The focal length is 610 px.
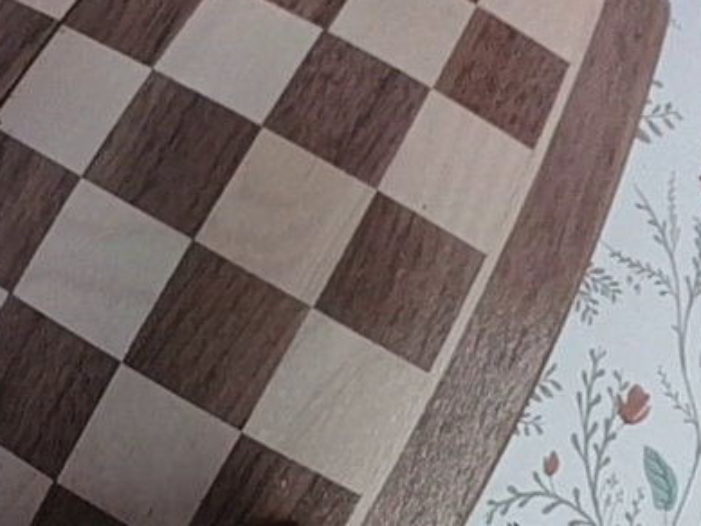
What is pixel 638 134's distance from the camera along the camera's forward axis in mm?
184

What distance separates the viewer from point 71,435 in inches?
4.63

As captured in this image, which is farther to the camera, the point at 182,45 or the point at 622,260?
the point at 622,260

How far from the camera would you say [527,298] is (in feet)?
0.463

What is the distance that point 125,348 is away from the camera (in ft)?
0.403

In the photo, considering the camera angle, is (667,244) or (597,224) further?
(667,244)

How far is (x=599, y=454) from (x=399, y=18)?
0.433 feet

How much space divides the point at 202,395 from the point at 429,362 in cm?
5.0

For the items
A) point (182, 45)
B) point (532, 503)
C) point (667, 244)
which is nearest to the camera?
point (182, 45)

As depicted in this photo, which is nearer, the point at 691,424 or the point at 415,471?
the point at 415,471

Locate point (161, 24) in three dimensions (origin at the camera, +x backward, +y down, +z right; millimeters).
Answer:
(-136, -58, -45)

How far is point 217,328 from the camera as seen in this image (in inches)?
5.00

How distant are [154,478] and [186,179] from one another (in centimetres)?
6.5

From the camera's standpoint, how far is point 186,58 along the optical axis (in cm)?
13.6

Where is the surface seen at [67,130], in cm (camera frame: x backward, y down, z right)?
(-12.8, -3.1, -6.4)

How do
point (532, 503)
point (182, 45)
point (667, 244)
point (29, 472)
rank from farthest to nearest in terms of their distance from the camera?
point (667, 244) > point (532, 503) > point (182, 45) > point (29, 472)

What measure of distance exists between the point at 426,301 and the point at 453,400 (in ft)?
0.075

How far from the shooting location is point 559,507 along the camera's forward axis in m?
0.159

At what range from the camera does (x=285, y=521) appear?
4.83 inches

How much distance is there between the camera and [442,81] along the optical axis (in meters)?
0.146

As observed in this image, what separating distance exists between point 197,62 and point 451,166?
0.065m

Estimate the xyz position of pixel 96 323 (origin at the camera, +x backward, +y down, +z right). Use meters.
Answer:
(-0.122, 0.013, -0.054)
